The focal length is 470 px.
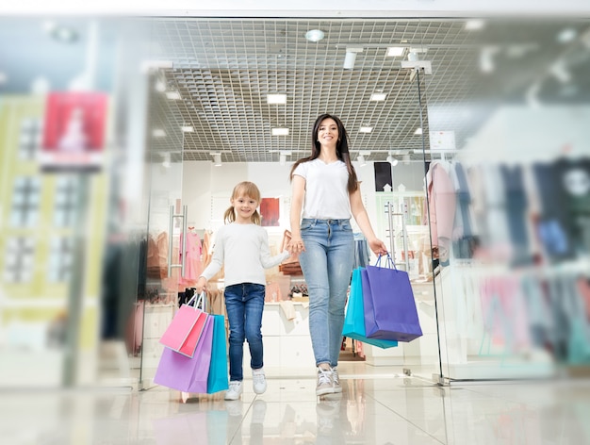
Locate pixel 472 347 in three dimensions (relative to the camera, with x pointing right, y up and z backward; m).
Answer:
(0.95, -0.67, -2.52)

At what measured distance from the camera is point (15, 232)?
1.95m

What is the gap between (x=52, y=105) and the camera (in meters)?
2.02

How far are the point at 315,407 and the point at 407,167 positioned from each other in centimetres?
260

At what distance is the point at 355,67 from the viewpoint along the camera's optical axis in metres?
3.93

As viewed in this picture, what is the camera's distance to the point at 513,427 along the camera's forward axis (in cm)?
127

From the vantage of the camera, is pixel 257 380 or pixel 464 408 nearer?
pixel 464 408

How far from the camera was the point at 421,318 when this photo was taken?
3408mm

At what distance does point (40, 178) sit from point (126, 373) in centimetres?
99

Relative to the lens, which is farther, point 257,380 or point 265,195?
point 265,195

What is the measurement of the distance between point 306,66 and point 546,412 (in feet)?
9.99

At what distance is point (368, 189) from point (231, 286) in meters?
3.46

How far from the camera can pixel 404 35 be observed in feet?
10.7

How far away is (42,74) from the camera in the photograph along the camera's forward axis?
80.7 inches

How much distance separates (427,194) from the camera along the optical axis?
297 cm

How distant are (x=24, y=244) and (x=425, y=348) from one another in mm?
2450

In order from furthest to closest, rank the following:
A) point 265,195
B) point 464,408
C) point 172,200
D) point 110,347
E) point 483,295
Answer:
point 265,195 → point 172,200 → point 483,295 → point 110,347 → point 464,408

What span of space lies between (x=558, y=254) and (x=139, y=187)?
2.02 metres

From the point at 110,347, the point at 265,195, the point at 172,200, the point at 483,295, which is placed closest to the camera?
the point at 110,347

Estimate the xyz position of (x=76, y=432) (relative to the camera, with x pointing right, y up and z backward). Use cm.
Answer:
(-60, -57, -128)

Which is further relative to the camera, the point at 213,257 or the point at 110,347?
the point at 213,257

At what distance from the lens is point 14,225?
6.35 feet

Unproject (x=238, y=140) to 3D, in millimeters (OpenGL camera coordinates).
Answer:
(-654, 951, -5473)
